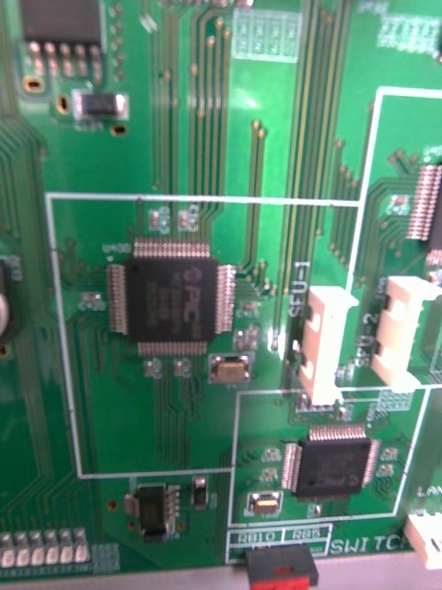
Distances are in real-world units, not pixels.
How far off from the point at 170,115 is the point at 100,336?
0.081 feet

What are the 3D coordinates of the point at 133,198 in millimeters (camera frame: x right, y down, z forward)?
(-8, -10, 37)

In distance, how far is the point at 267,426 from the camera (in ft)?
0.16

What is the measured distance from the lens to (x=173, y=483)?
1.97 inches

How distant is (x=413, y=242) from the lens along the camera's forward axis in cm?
4.2

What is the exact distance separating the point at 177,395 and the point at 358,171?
33mm

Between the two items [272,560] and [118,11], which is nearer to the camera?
[118,11]

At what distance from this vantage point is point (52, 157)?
1.38 inches

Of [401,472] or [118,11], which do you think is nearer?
[118,11]

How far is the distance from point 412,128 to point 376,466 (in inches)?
1.79

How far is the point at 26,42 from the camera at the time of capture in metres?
0.03

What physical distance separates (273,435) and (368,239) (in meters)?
0.03

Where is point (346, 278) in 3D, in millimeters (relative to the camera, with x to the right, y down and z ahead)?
(15, -2, 42)

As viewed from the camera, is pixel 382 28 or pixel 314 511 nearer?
pixel 382 28

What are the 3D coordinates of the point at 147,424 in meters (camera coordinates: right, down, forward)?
(-0.009, 0.017, 0.046)

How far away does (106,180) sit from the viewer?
1.43 inches

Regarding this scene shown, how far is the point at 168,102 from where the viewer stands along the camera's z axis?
3.5 cm

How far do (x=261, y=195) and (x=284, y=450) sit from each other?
0.113 ft

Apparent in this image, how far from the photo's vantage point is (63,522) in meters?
0.05

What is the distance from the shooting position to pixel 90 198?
3.7 cm
